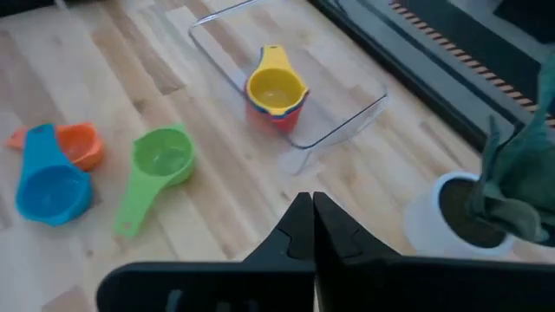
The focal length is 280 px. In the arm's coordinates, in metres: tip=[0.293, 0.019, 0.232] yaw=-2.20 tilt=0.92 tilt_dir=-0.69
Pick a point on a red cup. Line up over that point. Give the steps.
Red cup: pixel (283, 123)
Spot straight below the gripper: (274, 288)
Gap right in the picture ≈ 0.006 m
Gap up in the picture ≈ 0.200 m
Picture right, in the arm's axes = (cos(yaw), sin(yaw)) = (cos(-2.20), sin(-2.20)) = (-0.589, -0.808)
Picture up, in the arm's axes = (-sin(yaw), cos(yaw)) = (0.808, -0.589)
Move = gap right · picture right + gap up · picture up = 0.006 · (-0.589, -0.808) + 0.200 · (0.808, -0.589) = (0.158, -0.123) m
New position = tip + move = (0.293, 0.019) + (0.158, -0.123) = (0.451, -0.104) m
Length of the move = √(0.158² + (-0.123)²) = 0.200 m
Lined up to begin with (within 0.02 m)? 0.200 ≥ 0.02, so no
